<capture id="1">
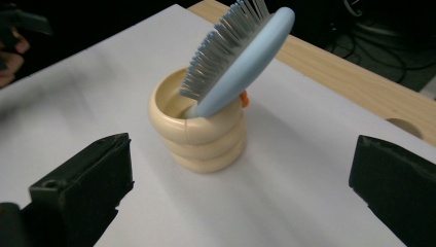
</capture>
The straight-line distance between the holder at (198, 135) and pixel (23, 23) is 343 millimetres.
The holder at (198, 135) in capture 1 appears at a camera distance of 212 millimetres.
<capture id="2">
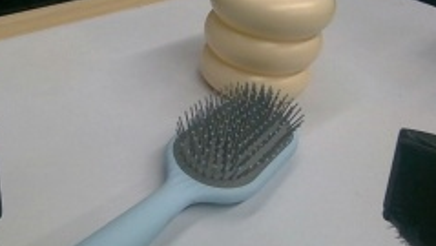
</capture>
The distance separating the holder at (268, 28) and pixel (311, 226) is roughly 147 millimetres.
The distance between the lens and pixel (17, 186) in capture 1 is 313 millimetres.
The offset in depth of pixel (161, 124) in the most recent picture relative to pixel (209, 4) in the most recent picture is -203 millimetres.
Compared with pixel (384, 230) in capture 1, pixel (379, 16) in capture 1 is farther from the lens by 1222 millimetres.
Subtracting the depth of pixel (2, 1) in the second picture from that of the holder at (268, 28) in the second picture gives -1542 millimetres.
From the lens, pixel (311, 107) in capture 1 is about 317 millimetres away.
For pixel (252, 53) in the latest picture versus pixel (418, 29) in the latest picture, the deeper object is pixel (418, 29) in the latest picture.
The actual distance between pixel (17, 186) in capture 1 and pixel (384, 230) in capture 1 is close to 454 millimetres.
